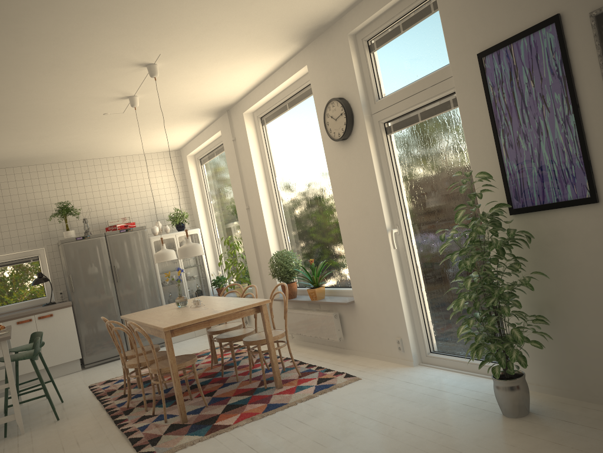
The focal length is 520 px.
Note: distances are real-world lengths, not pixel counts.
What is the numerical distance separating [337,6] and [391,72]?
2.15ft

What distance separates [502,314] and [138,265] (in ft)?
18.3

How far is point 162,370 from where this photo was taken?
13.4 ft

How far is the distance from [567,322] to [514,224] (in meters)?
0.63

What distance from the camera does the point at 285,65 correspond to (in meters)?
5.16

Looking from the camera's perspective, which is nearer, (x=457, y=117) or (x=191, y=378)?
(x=457, y=117)

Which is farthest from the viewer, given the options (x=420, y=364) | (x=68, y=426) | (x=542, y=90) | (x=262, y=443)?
(x=68, y=426)

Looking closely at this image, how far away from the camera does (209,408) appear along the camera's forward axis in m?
4.18

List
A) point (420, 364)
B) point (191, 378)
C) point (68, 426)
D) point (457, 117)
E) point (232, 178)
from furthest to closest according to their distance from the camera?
point (232, 178)
point (191, 378)
point (68, 426)
point (420, 364)
point (457, 117)

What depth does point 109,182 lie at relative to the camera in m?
7.85

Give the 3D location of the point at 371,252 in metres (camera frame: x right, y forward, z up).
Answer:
(0.60, 4.47, -0.25)

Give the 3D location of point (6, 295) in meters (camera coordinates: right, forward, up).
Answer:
(-4.07, 7.20, -1.01)

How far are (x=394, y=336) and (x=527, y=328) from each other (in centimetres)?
157

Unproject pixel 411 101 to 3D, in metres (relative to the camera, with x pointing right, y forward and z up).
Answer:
(0.82, 3.86, 0.89)

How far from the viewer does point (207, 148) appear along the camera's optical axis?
306 inches

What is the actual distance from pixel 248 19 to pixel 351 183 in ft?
5.16

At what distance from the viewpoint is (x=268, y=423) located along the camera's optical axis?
11.9 feet

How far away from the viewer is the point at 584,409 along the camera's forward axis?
113 inches

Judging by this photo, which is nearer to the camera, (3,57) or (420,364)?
(3,57)

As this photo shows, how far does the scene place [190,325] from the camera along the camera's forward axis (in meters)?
4.08

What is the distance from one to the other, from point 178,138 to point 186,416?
4603 mm

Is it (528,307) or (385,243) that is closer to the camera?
(528,307)

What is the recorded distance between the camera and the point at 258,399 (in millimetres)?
4185
